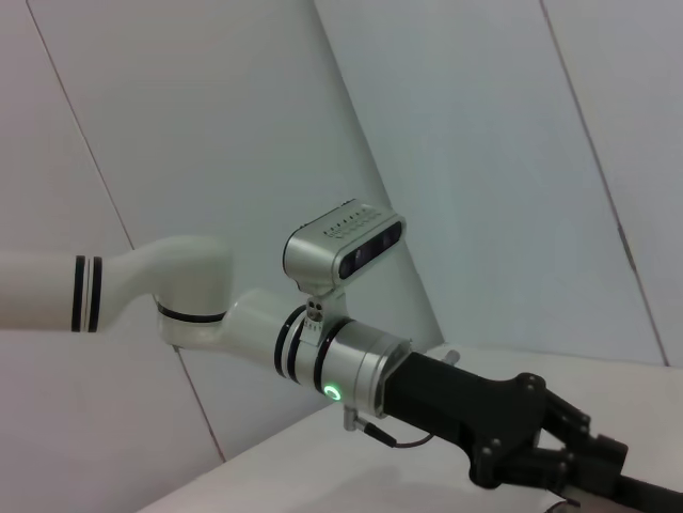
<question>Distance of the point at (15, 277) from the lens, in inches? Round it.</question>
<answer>roughly 21 inches</answer>
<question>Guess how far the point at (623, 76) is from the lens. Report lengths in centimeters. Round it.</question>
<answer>roughly 69 centimeters</answer>
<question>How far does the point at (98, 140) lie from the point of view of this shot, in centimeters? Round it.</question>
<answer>roughly 89 centimeters</answer>
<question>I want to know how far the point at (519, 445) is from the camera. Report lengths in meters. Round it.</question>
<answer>roughly 0.48 meters</answer>
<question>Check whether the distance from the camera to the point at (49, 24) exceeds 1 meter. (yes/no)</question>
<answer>no</answer>
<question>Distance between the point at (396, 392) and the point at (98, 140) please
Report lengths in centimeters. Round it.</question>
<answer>roughly 59 centimeters</answer>
